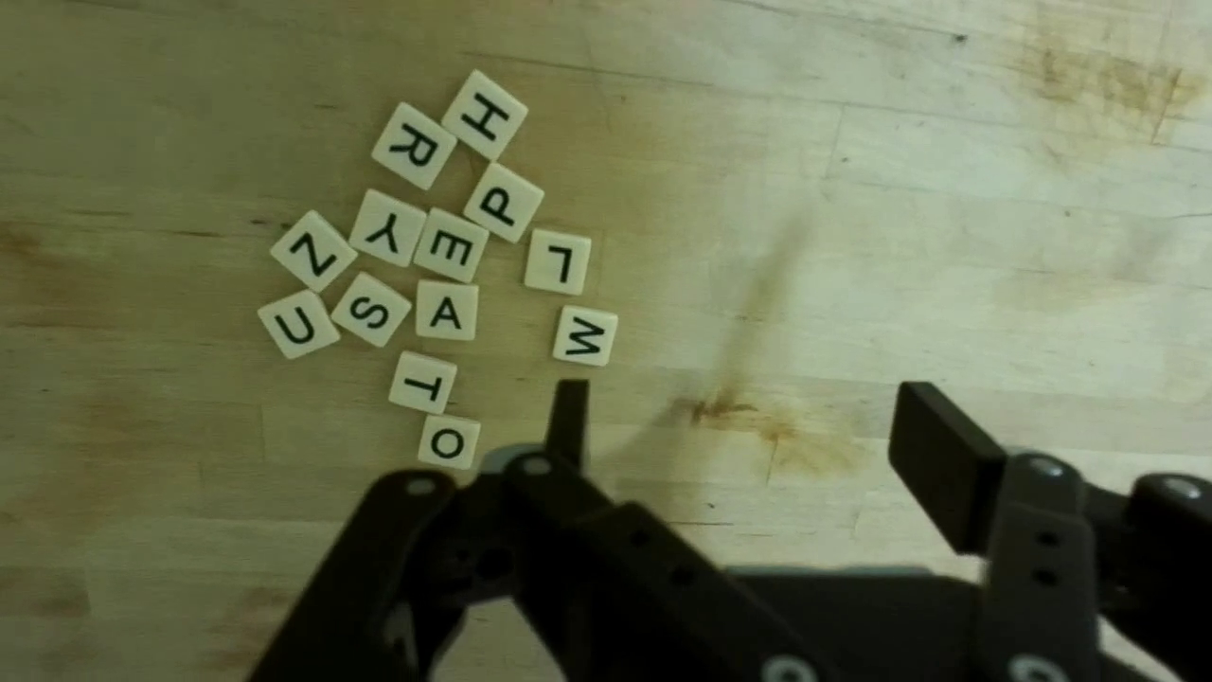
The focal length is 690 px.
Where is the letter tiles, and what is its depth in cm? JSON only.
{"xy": [451, 248], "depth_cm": 21.5}
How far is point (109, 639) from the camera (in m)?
0.262
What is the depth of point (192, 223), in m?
0.207
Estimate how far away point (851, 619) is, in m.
0.087
